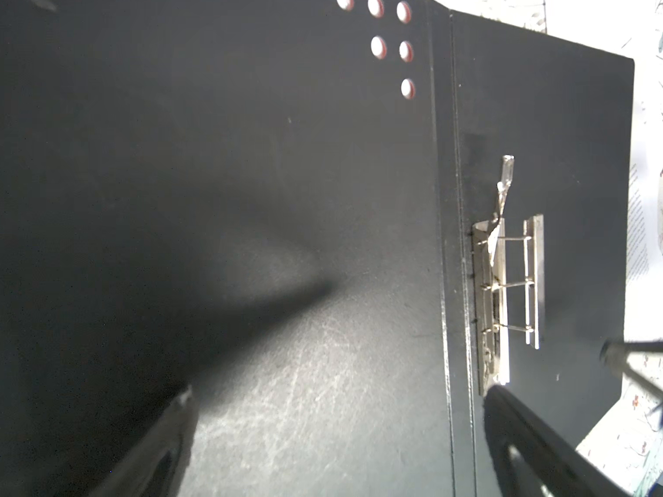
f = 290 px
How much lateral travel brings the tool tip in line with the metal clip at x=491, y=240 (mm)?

89 mm right.

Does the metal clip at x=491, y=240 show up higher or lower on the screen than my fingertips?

Higher.

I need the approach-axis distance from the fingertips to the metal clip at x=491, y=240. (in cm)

Approximately 8.6 cm.

